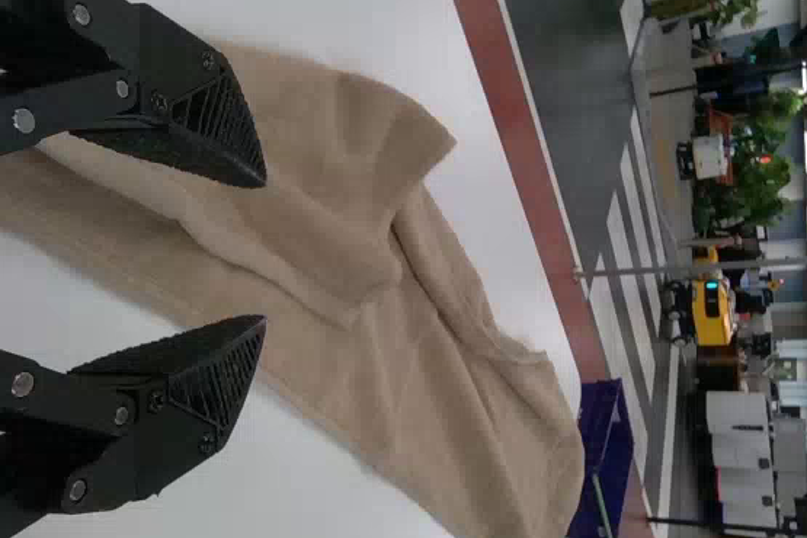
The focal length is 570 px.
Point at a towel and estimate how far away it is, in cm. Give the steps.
Position in the image: (386, 349)
Endpoints: (269, 385), (448, 136)
Size in the image = sqrt((448 - 269)**2 + (385 - 136)**2) = 307 px
Actual size ~ 21.1 cm
Depth = focal length * actual size / size in the image = 570 * 21.1 / 307 = 39.2 cm
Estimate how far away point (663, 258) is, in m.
7.302
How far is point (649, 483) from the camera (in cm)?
547.1
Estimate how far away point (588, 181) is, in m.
4.308
